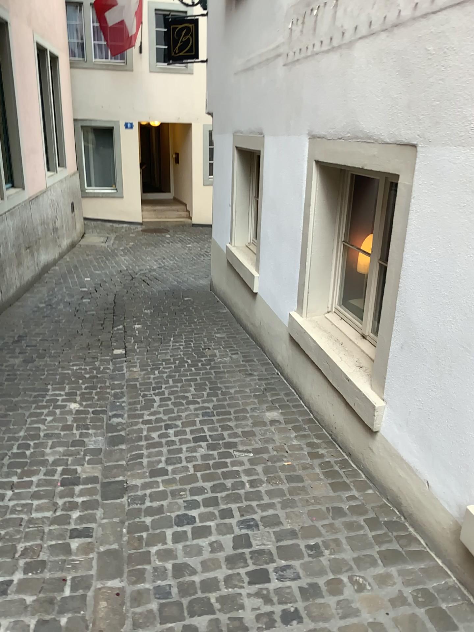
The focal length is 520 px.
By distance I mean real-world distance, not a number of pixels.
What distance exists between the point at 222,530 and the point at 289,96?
282cm

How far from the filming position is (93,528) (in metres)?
2.27

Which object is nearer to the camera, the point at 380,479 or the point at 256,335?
the point at 380,479

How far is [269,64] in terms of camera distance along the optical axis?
3994 mm

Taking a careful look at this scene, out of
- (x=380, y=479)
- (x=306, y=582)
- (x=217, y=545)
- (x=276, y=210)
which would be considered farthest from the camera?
(x=276, y=210)

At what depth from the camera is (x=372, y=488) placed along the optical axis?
2527 millimetres

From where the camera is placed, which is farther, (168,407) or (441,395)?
(168,407)

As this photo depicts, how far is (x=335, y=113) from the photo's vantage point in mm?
2877

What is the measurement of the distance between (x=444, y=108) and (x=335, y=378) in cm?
157

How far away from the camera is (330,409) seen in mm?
3049

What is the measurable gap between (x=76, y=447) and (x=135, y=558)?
101 cm

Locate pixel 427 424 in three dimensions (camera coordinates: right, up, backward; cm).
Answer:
(77, -46, -211)

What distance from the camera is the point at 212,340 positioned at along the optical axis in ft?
15.6

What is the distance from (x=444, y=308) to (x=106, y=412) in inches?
88.7

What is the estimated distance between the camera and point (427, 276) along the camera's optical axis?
82.2 inches

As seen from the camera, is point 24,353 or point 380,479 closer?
point 380,479

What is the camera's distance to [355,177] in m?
3.38

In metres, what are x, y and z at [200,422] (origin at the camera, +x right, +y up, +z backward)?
(-0.22, -0.70, -3.25)

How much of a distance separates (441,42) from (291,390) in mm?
2399

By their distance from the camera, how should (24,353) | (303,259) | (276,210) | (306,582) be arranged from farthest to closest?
(24,353) → (276,210) → (303,259) → (306,582)

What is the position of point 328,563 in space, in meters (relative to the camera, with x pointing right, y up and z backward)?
(0.36, -0.99, -2.05)

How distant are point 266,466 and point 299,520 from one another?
0.47 meters

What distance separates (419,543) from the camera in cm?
214
